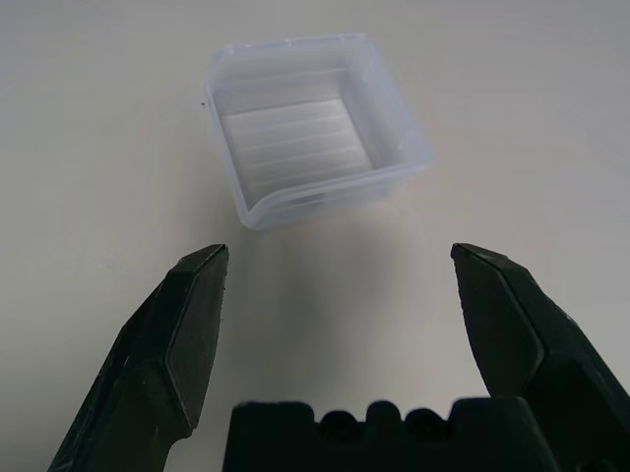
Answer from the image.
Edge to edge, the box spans 11.3 centimetres.
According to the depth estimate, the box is 20.1 centimetres from the camera.
